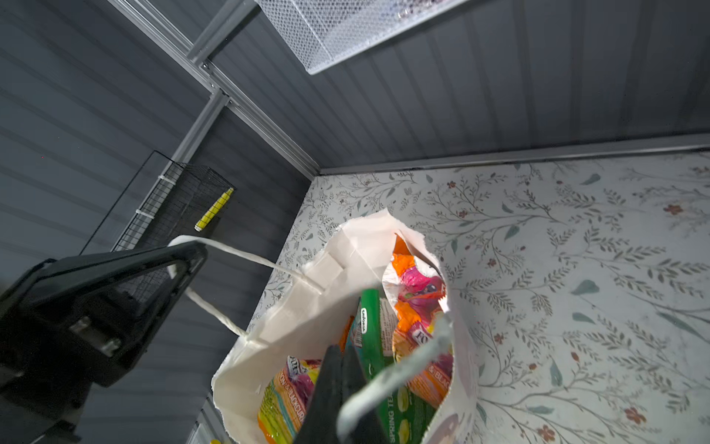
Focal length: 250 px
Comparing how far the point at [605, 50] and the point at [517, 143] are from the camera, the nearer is the point at [605, 50].
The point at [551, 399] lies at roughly 32cm from the camera.
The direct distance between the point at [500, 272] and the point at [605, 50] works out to 31cm.
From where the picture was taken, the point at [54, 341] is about 13cm away.
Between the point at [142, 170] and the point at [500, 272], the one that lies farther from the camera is the point at [142, 170].
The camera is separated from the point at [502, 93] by 42cm.
